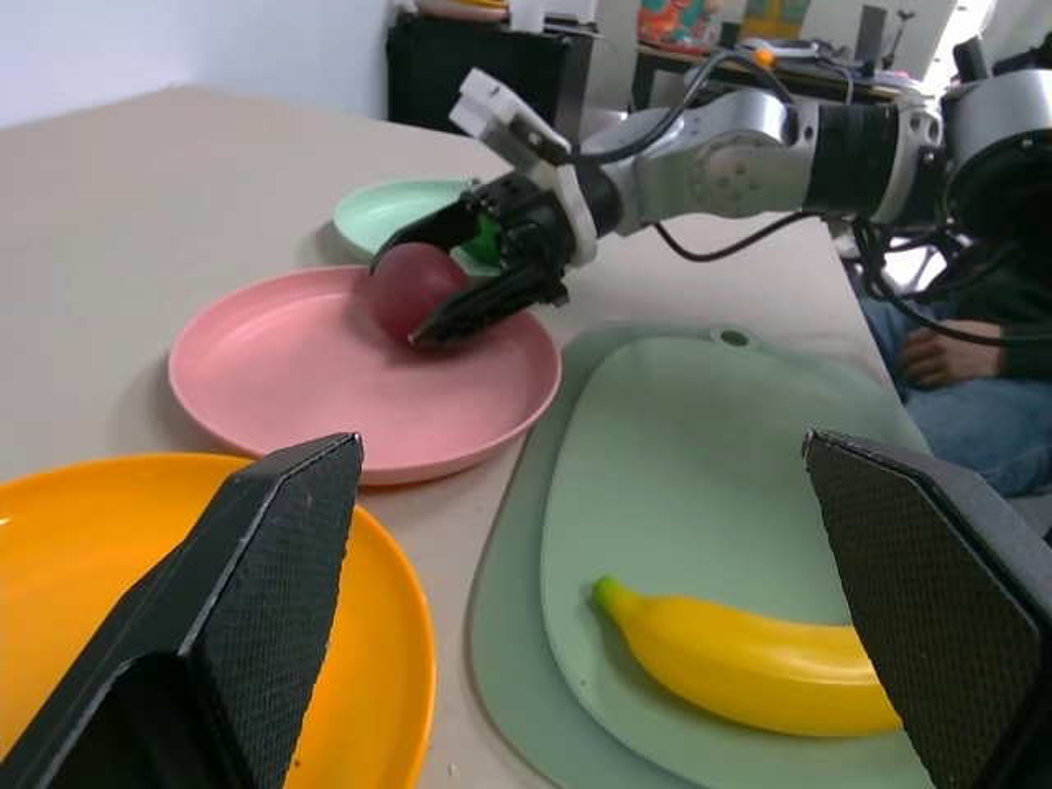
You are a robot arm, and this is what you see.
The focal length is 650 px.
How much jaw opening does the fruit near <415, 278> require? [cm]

Best guess: 5.5 cm.

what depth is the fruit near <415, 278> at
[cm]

35.0 cm, roughly.

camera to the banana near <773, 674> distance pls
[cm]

Depth: 19.5 cm.

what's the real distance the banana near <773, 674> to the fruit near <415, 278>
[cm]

Looks like 25.5 cm.

